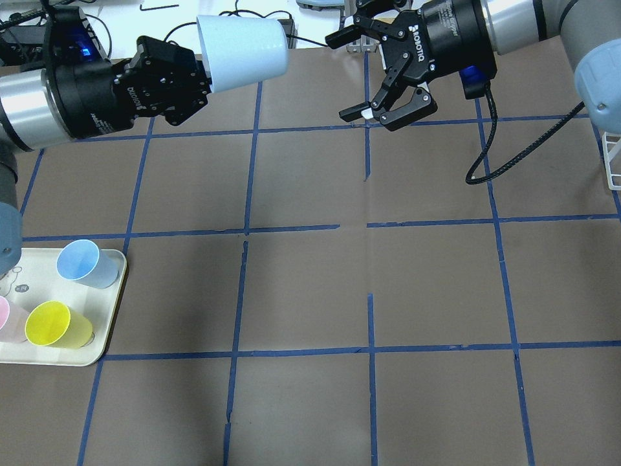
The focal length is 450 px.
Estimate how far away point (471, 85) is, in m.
0.522
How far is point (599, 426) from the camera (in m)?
0.719
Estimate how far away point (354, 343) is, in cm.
79.2
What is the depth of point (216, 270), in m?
0.864
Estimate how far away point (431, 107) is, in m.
0.475
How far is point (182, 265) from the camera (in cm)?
87.1
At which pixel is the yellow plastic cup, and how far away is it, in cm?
(50, 323), 79.6 cm
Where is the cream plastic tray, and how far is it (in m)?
(98, 306), 0.841 m
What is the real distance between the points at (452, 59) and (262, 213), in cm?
55.6
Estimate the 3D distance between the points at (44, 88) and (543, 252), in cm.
78.2
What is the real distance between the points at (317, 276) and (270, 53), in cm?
46.1
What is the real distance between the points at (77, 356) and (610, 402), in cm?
91.3
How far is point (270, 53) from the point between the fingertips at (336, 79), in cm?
8.2
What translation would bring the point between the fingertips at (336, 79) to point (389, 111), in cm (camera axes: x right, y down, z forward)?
5.8, 4.8, -4.2
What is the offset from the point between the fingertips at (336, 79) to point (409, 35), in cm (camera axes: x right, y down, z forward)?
7.8, -3.0, -4.6
